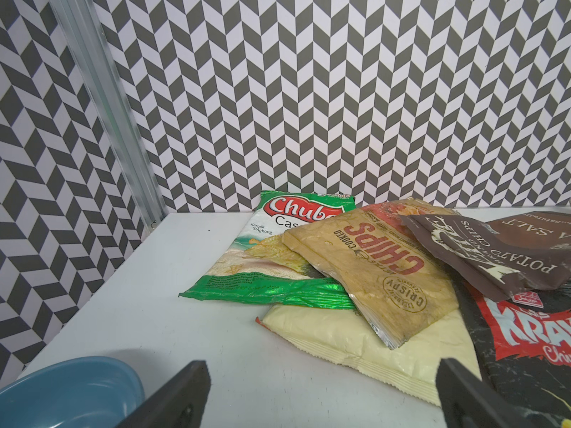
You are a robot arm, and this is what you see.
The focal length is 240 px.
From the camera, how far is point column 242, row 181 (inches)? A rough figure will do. 19
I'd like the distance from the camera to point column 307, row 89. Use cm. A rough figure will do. 41
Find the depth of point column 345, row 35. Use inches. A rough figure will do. 15
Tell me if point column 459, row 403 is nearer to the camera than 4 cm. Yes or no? No.
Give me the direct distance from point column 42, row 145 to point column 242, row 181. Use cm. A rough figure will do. 28
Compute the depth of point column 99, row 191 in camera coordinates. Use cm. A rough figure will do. 43
